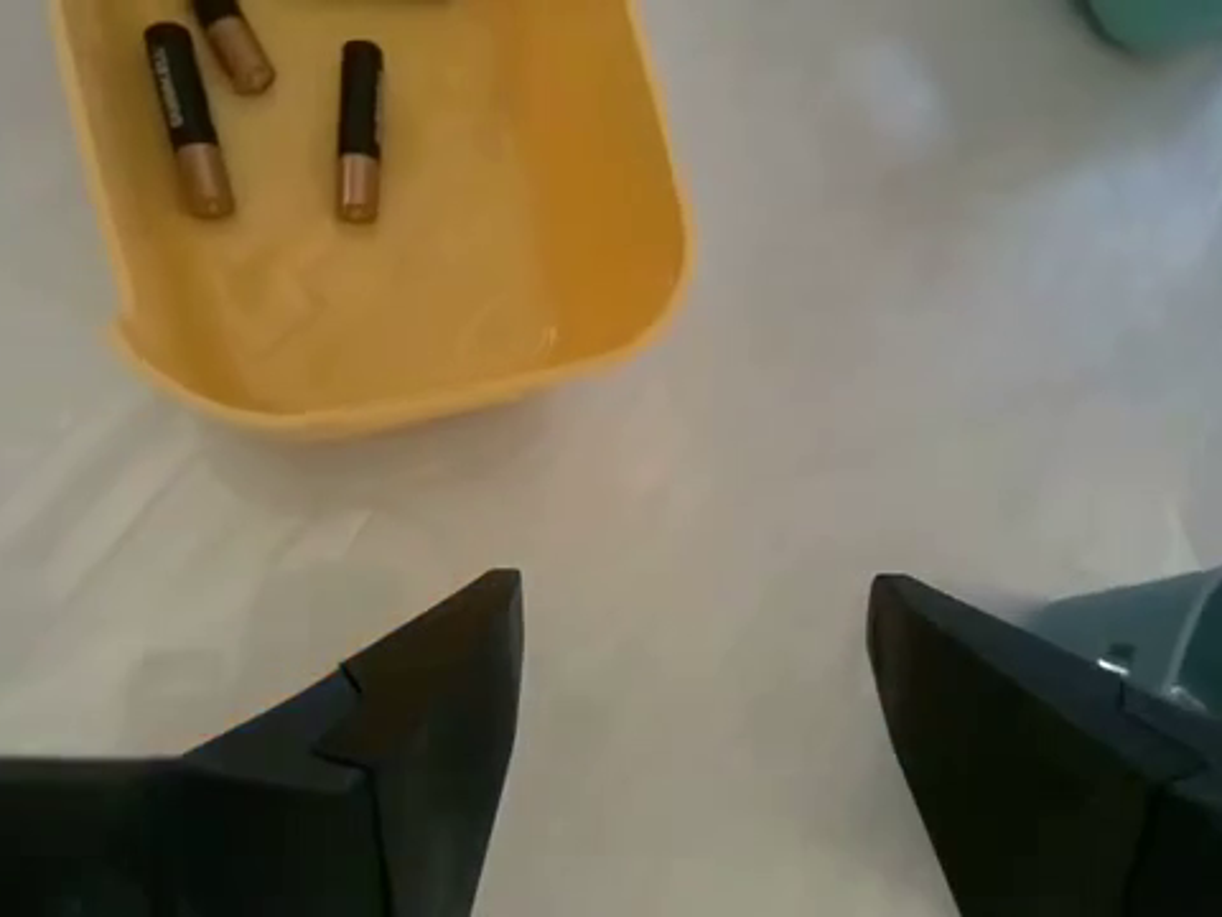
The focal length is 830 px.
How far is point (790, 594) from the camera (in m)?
0.22
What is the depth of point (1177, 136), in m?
0.30
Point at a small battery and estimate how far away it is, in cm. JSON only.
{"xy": [362, 52], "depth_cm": 19.5}
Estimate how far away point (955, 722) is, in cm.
8.1
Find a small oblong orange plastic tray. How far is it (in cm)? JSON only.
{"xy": [327, 329], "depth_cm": 18.9}
